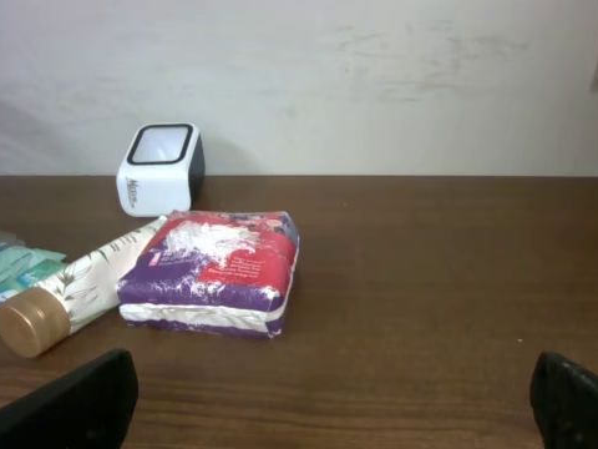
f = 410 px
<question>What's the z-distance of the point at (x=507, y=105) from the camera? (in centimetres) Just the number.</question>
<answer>54.5</answer>
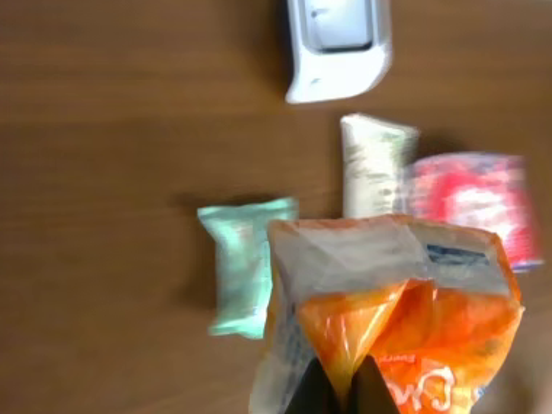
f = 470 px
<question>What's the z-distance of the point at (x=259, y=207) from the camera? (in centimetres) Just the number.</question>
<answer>44.4</answer>
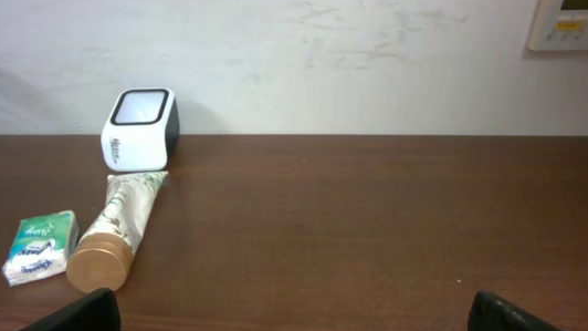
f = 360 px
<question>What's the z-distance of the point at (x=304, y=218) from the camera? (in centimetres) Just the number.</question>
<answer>41.6</answer>
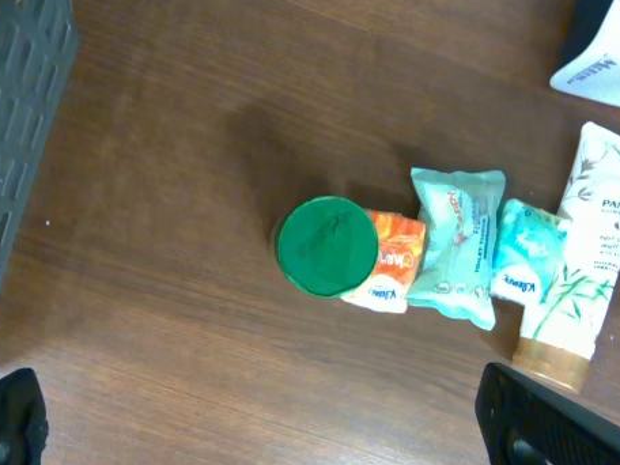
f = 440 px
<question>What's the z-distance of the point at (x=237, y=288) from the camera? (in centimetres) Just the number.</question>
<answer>36.4</answer>
